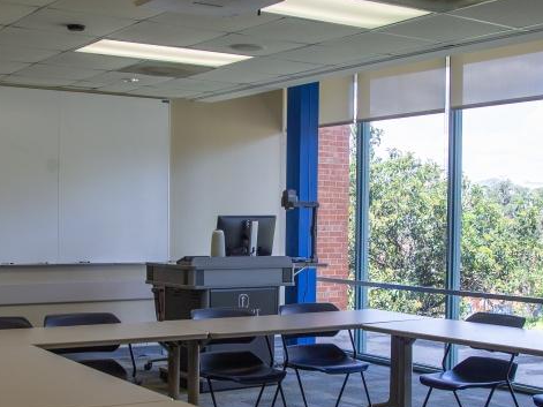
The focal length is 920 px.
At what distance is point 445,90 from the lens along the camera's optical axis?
8.34 metres

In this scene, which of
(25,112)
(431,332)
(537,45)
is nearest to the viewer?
(431,332)

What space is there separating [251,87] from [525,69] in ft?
8.50

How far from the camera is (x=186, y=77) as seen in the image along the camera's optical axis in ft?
27.2

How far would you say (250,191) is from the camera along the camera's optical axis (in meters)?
10.2

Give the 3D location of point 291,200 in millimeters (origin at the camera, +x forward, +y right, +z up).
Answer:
(8958, 192, 28)

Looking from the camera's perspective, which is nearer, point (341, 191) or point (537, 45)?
point (537, 45)

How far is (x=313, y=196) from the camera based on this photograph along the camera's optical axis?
386 inches

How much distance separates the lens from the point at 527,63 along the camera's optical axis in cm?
750

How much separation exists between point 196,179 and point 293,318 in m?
4.00

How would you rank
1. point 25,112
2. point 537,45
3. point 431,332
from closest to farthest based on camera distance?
point 431,332, point 537,45, point 25,112

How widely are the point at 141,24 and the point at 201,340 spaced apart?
2.12 meters

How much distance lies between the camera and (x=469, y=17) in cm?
574

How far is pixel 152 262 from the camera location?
9213 mm

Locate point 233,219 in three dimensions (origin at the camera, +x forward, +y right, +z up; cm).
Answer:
(816, -33, -15)

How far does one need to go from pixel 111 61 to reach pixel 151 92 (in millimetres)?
1679

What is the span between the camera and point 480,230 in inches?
321

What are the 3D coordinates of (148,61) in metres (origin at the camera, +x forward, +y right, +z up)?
(7.53, -0.99, 1.13)

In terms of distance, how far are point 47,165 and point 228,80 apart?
1989mm

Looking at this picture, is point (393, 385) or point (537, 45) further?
point (537, 45)

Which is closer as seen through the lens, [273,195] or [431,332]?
[431,332]

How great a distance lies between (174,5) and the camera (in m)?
4.54

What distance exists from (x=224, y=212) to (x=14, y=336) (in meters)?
4.98
